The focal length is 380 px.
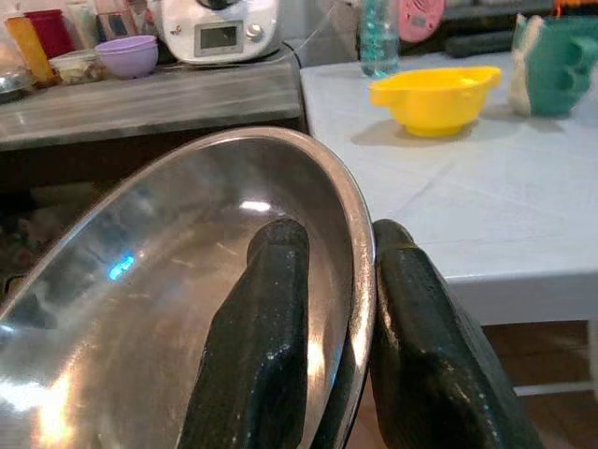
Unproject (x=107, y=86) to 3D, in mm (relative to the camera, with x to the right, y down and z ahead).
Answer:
(-431, -299, 849)

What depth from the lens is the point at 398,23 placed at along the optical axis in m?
0.65

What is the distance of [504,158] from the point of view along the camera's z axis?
33.2cm

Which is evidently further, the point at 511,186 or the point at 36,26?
the point at 36,26

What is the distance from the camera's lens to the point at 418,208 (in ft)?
0.91

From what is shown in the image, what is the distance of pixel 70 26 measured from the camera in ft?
3.52

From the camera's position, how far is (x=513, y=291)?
8.04 inches

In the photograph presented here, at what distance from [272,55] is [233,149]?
85.5cm

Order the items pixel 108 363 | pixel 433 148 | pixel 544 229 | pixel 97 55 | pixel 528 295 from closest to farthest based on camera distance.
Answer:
pixel 108 363, pixel 528 295, pixel 544 229, pixel 433 148, pixel 97 55

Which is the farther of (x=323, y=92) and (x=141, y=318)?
(x=323, y=92)

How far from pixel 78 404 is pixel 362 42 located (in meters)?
0.68

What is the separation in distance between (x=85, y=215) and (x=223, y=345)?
6.03 inches

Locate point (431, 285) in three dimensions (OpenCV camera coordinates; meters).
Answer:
(0.024, 0.012, 0.069)

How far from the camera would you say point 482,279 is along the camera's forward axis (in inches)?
8.13

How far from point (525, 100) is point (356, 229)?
422 mm

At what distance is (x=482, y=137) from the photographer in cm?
37.7

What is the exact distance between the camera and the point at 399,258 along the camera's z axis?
2.99 inches

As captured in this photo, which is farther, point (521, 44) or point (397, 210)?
point (521, 44)

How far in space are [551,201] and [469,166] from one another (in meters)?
0.08

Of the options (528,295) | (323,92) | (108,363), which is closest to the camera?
(108,363)

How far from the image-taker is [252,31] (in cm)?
86.5

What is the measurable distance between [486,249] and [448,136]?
193 mm

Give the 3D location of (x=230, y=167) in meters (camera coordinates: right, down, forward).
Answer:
(-0.031, -0.023, 0.169)
